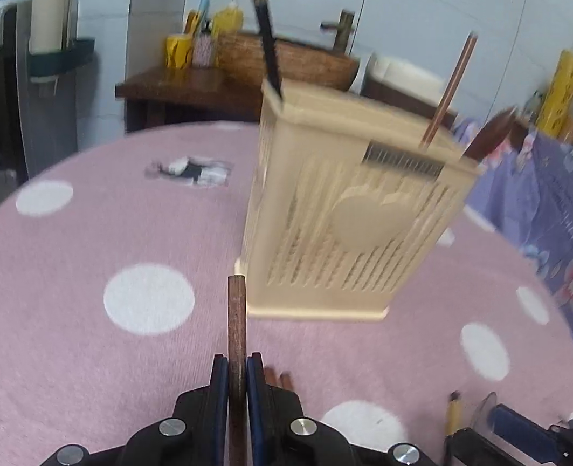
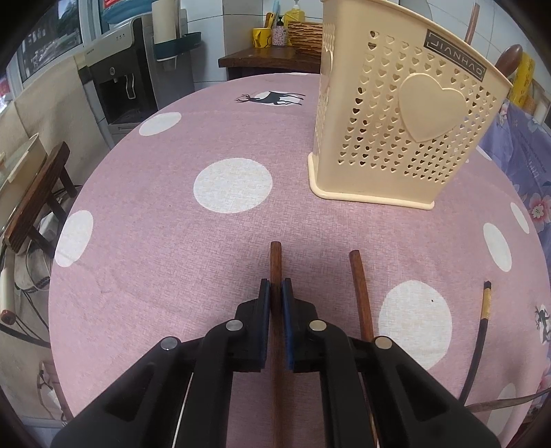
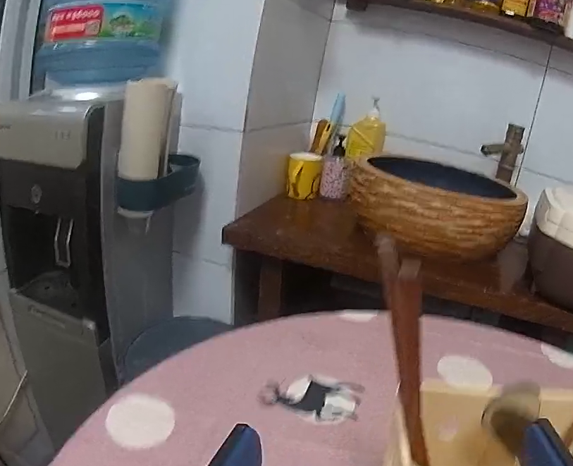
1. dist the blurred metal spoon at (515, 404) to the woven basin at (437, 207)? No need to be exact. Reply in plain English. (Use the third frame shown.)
The woven basin at (437, 207) lies at a distance from the blurred metal spoon at (515, 404) of about 595 millimeters.
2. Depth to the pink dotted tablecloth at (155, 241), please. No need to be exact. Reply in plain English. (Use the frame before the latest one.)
In camera coordinates, the pink dotted tablecloth at (155, 241) has a depth of 147 millimeters.
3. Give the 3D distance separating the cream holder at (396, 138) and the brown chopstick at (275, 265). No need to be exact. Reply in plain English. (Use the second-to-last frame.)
From the cream holder at (396, 138) to the brown chopstick at (275, 265) it is 121 millimeters.
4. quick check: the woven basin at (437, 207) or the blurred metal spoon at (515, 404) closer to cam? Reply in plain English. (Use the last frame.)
The woven basin at (437, 207) and the blurred metal spoon at (515, 404) differ in depth, and the closer of them is the blurred metal spoon.
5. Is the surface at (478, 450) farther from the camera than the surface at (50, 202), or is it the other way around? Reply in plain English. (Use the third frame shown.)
Between the surface at (478, 450) and the surface at (50, 202), the object deeper in the scene is the surface at (50, 202).
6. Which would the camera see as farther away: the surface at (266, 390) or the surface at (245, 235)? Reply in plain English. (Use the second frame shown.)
Measured from the camera, the farther of the surface at (266, 390) and the surface at (245, 235) is the surface at (245, 235).
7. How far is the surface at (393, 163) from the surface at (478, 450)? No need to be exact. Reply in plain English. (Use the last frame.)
The vector from the surface at (393, 163) to the surface at (478, 450) has a length of 869 millimeters.
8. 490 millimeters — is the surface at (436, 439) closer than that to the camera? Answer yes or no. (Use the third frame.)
yes
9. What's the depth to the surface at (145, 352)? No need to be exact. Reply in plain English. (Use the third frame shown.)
From where the picture was taken, the surface at (145, 352) is about 885 millimeters away.
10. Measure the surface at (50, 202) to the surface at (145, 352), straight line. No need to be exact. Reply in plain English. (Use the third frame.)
The actual distance between the surface at (50, 202) and the surface at (145, 352) is close to 377 millimeters.
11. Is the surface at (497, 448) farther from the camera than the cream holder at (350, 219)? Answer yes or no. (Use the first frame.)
no
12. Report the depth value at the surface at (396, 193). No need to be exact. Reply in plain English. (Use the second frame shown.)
The camera sees the surface at (396, 193) at a depth of 163 millimeters.
